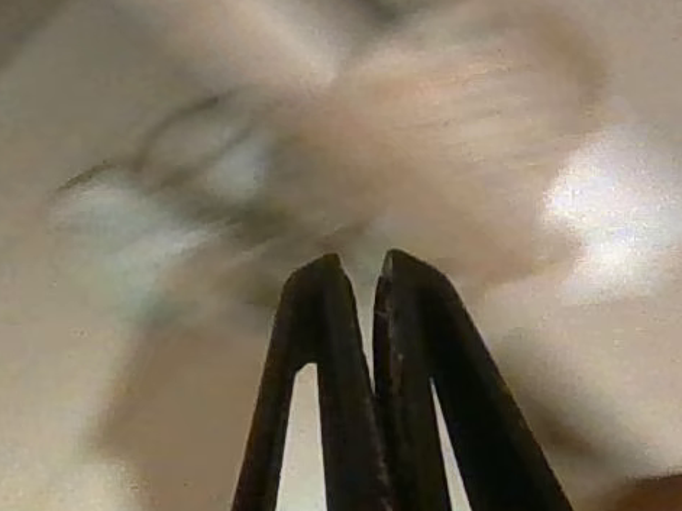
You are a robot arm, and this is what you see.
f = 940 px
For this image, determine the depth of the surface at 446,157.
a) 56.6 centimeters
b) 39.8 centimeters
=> b) 39.8 centimeters
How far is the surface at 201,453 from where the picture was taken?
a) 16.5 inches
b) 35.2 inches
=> b) 35.2 inches
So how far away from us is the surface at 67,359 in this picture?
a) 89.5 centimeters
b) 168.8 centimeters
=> a) 89.5 centimeters
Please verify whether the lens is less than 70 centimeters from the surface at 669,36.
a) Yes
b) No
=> a) Yes
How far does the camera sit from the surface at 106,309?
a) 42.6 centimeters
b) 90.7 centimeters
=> b) 90.7 centimeters
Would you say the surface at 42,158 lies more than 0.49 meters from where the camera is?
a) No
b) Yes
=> b) Yes
